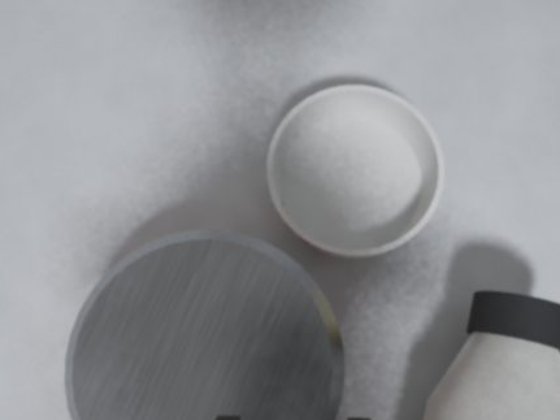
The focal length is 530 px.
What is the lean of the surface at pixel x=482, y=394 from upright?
47 deg.
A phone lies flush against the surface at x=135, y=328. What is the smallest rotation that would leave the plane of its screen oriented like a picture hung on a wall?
90 deg.
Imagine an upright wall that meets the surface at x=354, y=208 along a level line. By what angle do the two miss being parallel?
90 deg.
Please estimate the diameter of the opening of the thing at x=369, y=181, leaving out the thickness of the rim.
5.7 centimetres.
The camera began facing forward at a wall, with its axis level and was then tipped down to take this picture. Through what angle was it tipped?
75 deg.
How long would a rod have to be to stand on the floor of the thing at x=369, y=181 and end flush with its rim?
1.5 centimetres.
